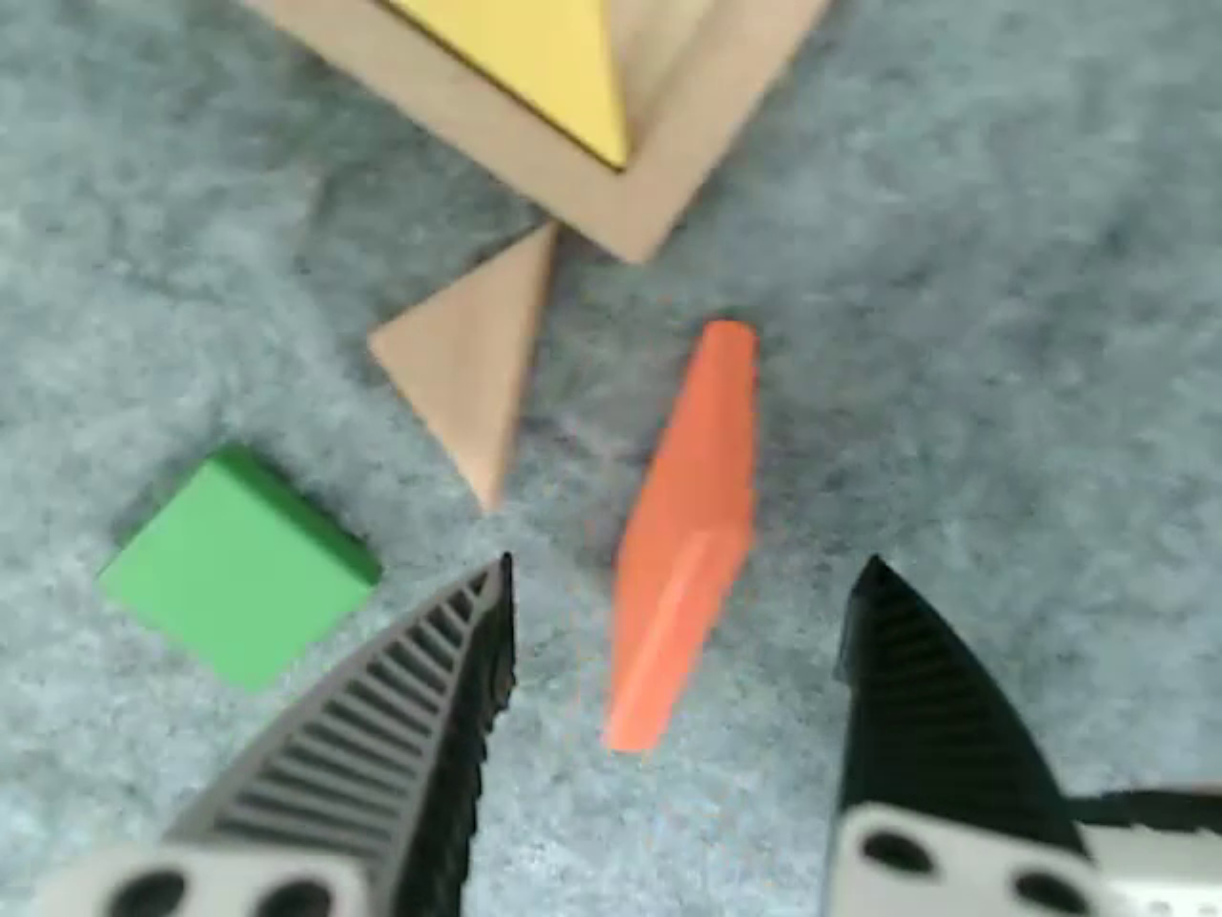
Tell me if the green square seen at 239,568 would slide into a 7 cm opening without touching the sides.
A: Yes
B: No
A
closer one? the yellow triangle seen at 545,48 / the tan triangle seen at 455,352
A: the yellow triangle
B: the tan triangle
A
